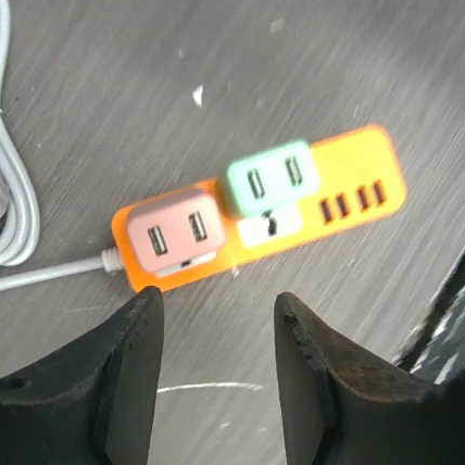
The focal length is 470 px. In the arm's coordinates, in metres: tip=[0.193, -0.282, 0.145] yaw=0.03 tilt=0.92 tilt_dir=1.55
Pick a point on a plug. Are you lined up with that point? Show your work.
Plug: at (175, 229)
Where the gripper would land if it went straight down: (205, 279)
Offset right in the picture ≈ -0.015 m
Offset up in the picture ≈ 0.024 m
Picture right, in the arm's axes = (cos(yaw), sin(yaw)) = (cos(0.03), sin(0.03)) = (1.000, 0.030)
Picture up, in the arm's axes = (-sin(yaw), cos(yaw)) = (-0.030, 1.000)
Move = offset right × picture right + offset up × picture up = -0.015 × (1.000, 0.030) + 0.024 × (-0.030, 1.000) = (-0.016, 0.024) m
Goal = tip + move = (0.193, -0.282) + (-0.016, 0.024) = (0.177, -0.258) m
Length of the move = √((-0.016)² + 0.024²) = 0.029 m
Lined up (within 0.02 m)? 0.029 ≥ 0.02, so no
